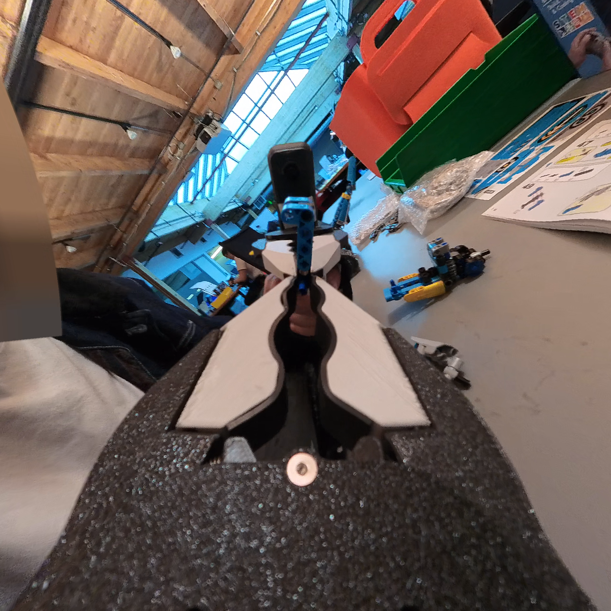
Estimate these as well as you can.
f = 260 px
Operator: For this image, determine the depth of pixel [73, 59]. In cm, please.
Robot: 243.1 cm.
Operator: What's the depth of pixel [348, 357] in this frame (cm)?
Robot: 8.3 cm.
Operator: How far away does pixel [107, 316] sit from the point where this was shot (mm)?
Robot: 345 mm.
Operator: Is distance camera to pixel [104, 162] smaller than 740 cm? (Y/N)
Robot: Y.
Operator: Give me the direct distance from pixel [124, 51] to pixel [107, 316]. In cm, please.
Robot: 427.1 cm.
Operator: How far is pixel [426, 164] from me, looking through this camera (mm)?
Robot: 447 mm.
